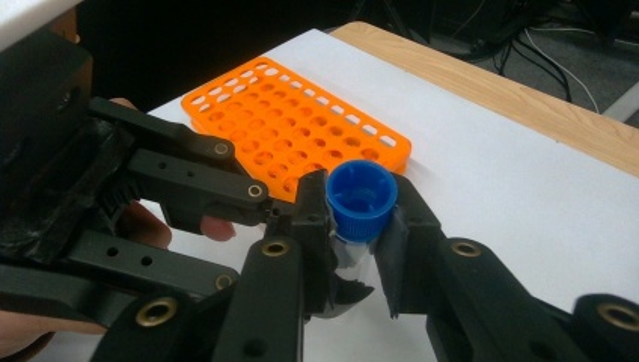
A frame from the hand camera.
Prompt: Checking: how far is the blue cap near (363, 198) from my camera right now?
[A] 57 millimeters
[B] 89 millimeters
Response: [B] 89 millimeters

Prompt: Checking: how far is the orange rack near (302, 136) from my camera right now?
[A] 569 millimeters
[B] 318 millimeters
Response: [B] 318 millimeters

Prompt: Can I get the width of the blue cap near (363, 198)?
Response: 17 millimeters

